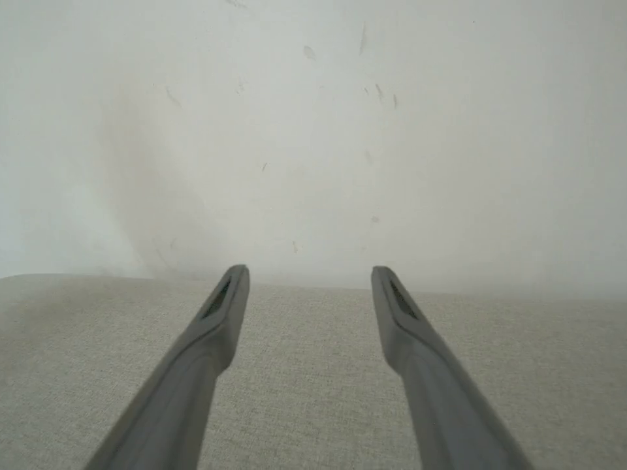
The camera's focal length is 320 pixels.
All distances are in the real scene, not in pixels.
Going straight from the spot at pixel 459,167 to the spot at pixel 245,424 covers 35 centimetres.
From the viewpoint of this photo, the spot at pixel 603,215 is 37 centimetres away.
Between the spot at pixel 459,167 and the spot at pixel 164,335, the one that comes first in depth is the spot at pixel 164,335.
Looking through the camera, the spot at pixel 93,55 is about 44 centimetres away.
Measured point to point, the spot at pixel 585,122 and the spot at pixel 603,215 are 11 centimetres apart.
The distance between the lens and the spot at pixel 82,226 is 60 centimetres.
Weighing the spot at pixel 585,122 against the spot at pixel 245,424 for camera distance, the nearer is the spot at pixel 245,424.
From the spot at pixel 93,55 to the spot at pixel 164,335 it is 41 centimetres.
